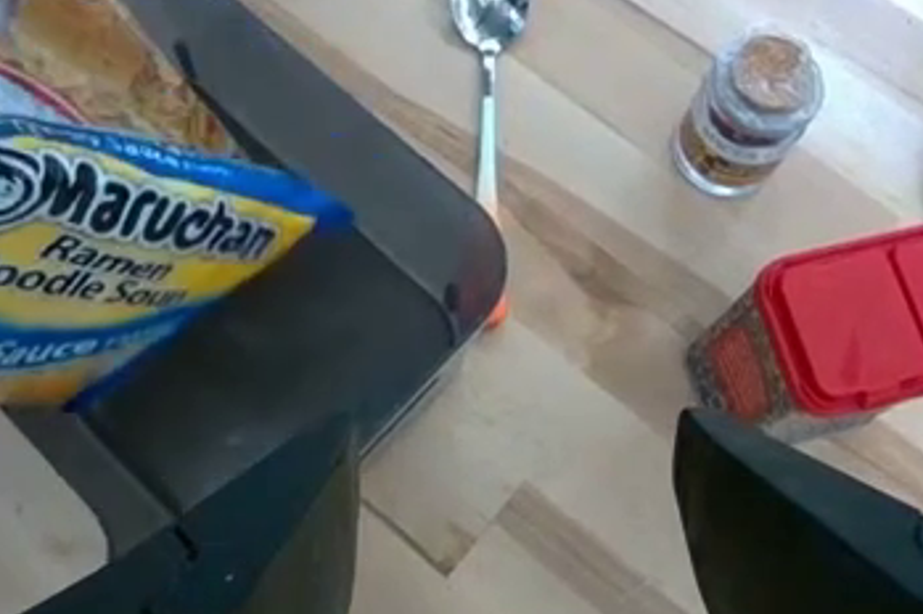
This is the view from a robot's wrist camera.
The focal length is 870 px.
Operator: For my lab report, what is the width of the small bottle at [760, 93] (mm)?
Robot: 37 millimeters
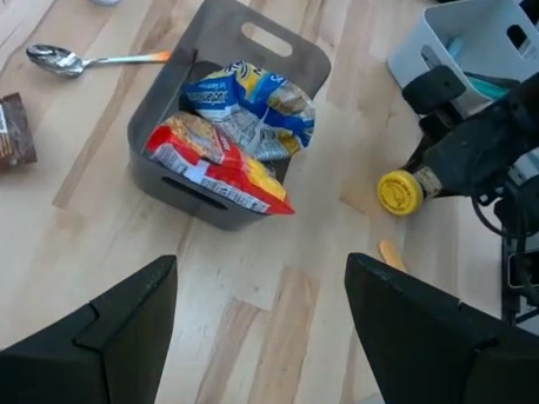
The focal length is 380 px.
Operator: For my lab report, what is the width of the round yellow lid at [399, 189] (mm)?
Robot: 44 millimeters
